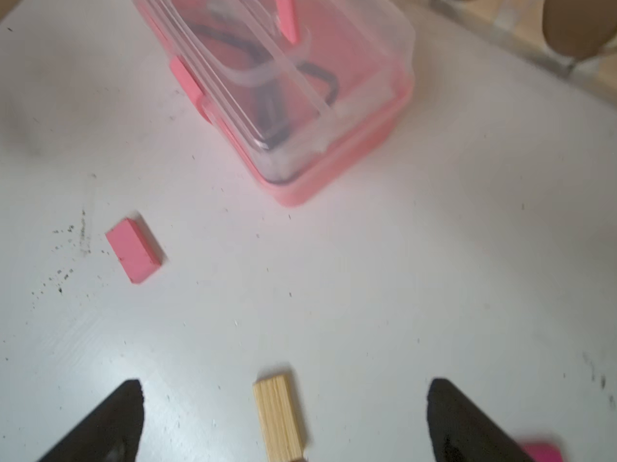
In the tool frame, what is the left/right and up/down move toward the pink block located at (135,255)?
Left by 15.1 cm, then down by 9.4 cm
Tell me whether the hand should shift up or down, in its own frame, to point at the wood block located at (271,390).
Down
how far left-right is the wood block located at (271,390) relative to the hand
Left by 1.0 cm
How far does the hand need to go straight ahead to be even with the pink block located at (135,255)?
Roughly 21.8 cm
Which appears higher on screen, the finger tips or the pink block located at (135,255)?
The pink block located at (135,255)
